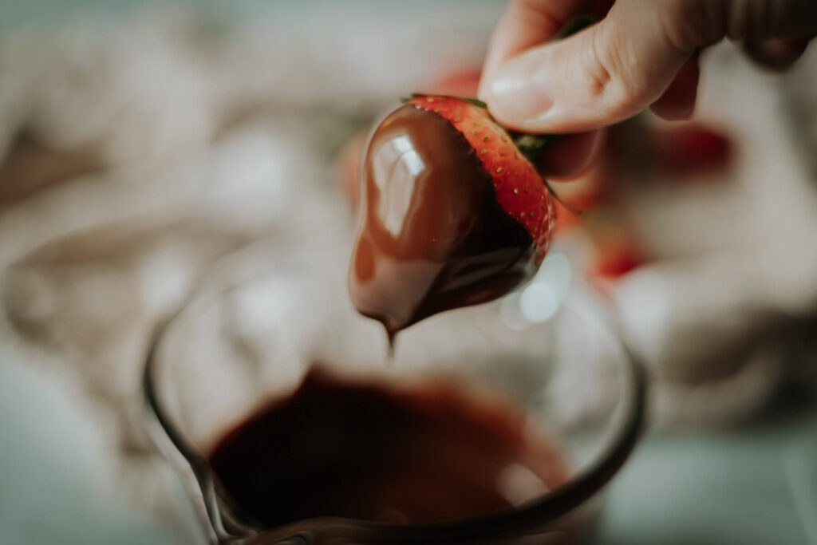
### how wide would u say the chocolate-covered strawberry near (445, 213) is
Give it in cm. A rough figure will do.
4

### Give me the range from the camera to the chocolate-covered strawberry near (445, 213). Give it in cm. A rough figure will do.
21

